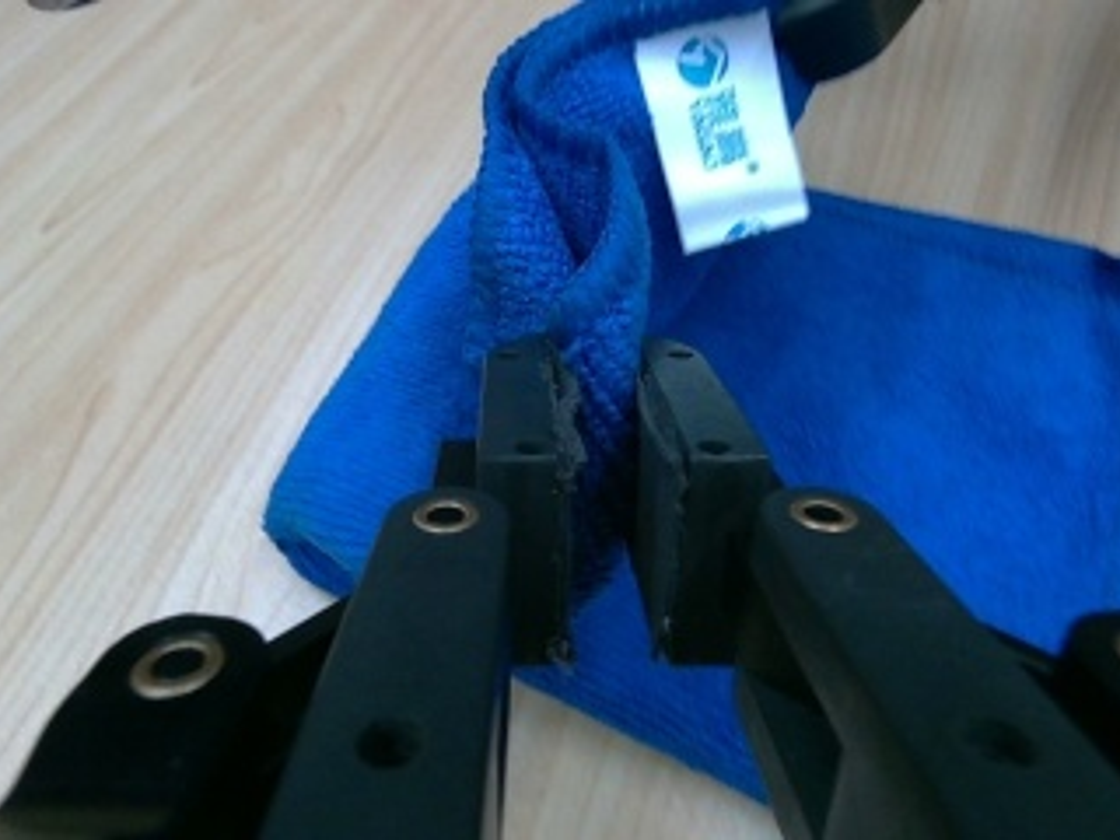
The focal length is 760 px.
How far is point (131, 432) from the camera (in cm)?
19.5
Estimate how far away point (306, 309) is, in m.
0.210
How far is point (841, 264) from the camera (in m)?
0.194
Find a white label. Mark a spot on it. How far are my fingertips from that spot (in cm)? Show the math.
Where the fingertips would meet: at (603, 434), depth ≈ 11.2 cm
White label: at (715, 124), depth ≈ 12.3 cm
Forward = object depth − fingertip depth = 12.3 − 11.2 = 1.1 cm
Right of the fingertips ≈ 1.9 cm
Down from the fingertips ≈ -5.0 cm
Total distance = √(forward² + right² + down²) = √(1.1² + 1.9² + (-5.0)²) = 5.5 cm
